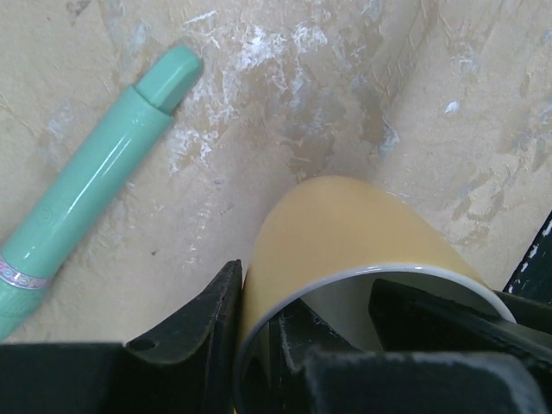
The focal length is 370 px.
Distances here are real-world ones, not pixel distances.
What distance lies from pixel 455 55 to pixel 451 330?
201 mm

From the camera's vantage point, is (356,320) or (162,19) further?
(162,19)

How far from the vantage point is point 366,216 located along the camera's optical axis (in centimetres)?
11.7

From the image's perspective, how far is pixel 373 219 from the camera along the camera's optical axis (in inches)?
4.59

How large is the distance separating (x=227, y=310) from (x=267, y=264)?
0.080 feet

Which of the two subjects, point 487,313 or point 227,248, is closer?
point 487,313

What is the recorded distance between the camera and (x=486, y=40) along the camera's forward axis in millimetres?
232

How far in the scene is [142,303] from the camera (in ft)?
0.908

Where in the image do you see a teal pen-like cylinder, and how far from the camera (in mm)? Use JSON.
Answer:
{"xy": [68, 189], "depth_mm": 214}

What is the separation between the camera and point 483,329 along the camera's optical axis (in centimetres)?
8.6

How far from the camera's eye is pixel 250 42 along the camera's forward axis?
0.225 m

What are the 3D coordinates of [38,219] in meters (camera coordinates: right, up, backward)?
(-0.141, -0.007, -0.217)

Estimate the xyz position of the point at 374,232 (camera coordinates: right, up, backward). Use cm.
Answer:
(2.8, -0.7, -10.6)

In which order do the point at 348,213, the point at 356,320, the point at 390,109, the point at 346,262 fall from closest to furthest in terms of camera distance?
the point at 346,262 < the point at 348,213 < the point at 356,320 < the point at 390,109

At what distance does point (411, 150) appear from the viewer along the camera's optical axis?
25.1 centimetres

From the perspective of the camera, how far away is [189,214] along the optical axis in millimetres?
257

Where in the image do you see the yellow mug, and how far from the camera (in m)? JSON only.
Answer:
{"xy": [345, 232], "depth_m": 0.108}

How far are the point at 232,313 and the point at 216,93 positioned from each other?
167 mm
